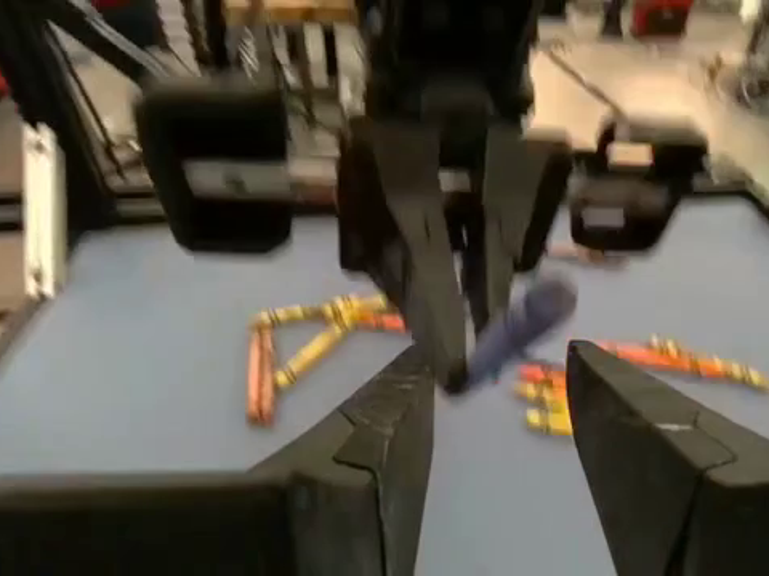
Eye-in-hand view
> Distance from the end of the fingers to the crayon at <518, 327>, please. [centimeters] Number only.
1.3
